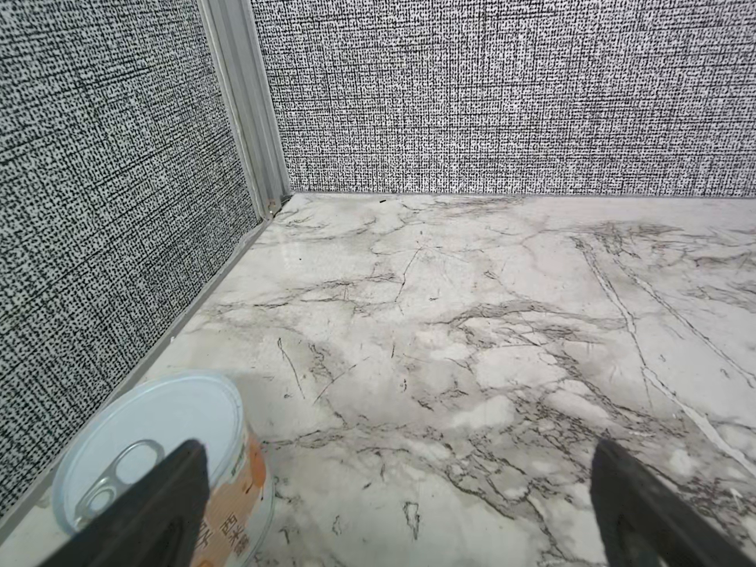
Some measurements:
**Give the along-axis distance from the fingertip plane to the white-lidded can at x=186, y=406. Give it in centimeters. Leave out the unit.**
6.8

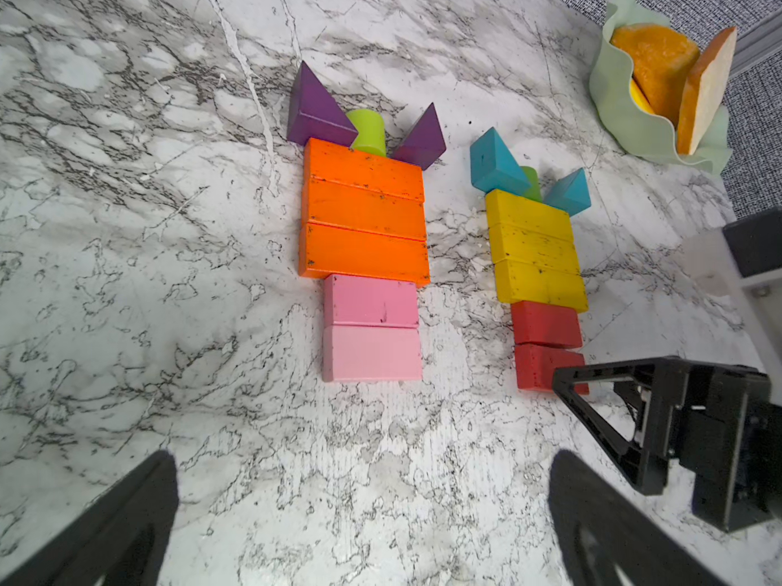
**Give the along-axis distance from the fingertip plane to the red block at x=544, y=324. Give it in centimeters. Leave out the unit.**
17.3

